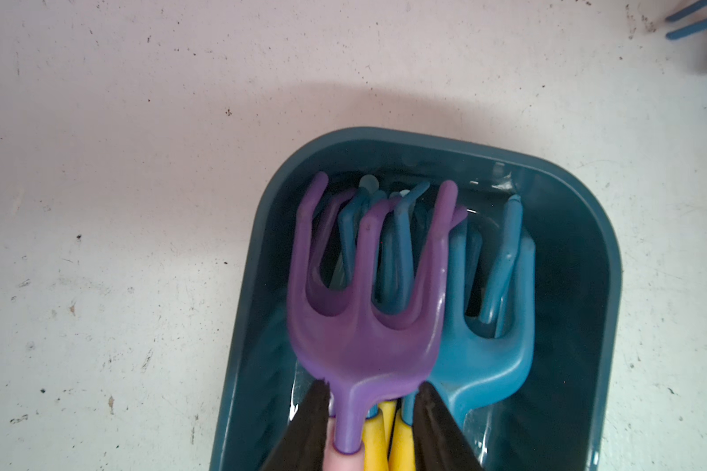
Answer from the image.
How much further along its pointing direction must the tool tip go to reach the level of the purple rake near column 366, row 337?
approx. 3.5 centimeters
